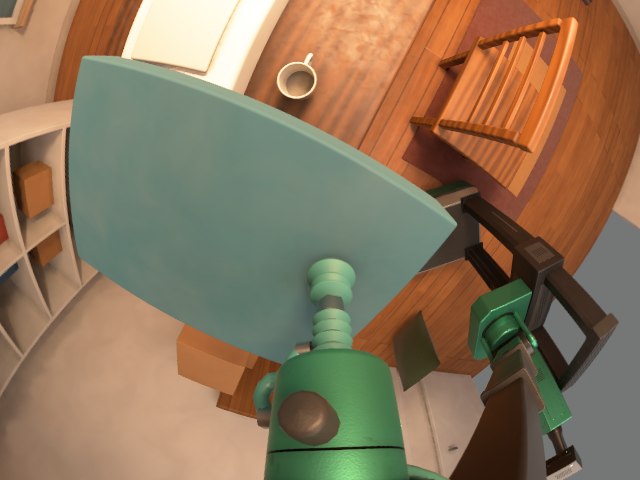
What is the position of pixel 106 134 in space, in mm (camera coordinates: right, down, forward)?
(-116, -57, 88)

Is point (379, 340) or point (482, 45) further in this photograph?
point (379, 340)

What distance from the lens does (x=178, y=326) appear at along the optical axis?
1.81 m

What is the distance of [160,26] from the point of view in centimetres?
34.0

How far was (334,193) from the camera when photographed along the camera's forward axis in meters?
0.10

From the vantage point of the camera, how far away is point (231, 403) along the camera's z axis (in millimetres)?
1394

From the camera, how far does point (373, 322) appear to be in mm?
2035

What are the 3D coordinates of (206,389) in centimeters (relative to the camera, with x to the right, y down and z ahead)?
(-86.4, 113.8, 148.7)

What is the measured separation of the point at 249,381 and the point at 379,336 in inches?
48.37

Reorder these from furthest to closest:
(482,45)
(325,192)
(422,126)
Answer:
1. (422,126)
2. (482,45)
3. (325,192)

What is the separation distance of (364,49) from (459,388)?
3.43 m

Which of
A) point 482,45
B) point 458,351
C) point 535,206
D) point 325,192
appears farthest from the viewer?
point 458,351

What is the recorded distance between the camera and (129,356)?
4.411 ft

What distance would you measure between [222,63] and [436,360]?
6.476 ft

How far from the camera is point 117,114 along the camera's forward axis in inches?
3.27

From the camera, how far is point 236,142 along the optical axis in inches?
3.65

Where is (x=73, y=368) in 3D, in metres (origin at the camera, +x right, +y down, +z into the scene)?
(-1.818, 0.948, 0.958)

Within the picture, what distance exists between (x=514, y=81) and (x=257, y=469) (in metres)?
2.68

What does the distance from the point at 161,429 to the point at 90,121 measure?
6.258 feet

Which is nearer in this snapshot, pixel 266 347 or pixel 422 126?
pixel 266 347

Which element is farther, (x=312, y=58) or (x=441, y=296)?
(x=441, y=296)

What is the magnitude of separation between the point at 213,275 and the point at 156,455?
1.85m

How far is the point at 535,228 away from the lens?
153.6 cm
